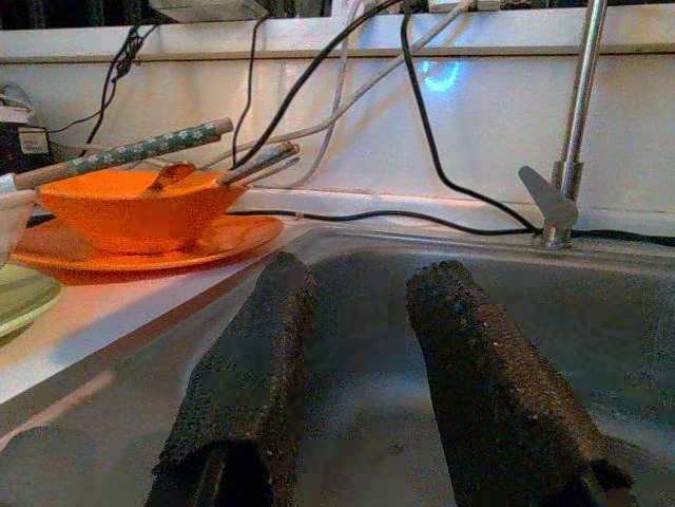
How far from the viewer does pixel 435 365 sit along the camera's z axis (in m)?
0.089

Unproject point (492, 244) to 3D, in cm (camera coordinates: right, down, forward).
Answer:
(16.1, -0.4, 43.5)

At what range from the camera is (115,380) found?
0.173 m

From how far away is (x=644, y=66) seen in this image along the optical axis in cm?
42.5

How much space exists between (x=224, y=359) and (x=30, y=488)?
9.2 centimetres

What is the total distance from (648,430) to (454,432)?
1.438 feet

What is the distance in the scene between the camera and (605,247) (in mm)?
433

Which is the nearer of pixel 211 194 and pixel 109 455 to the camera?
pixel 109 455

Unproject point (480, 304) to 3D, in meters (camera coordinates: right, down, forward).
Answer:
(0.027, 0.010, 0.079)

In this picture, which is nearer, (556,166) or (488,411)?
(488,411)

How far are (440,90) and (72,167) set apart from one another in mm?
386

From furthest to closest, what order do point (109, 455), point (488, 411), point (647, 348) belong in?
point (647, 348), point (109, 455), point (488, 411)

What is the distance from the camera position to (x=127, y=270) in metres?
0.321

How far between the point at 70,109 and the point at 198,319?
1.758 ft

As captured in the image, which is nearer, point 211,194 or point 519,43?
point 211,194

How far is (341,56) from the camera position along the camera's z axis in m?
0.466

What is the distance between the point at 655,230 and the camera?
17.84 inches

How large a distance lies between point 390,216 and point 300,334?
0.439 metres

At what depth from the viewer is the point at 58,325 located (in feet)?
0.747

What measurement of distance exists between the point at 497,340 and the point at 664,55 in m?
0.505

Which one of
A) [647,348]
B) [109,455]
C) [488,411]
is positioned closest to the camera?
[488,411]

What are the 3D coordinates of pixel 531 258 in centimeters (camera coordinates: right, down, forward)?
(19.1, 0.9, 41.1)

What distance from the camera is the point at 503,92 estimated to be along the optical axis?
0.451 meters
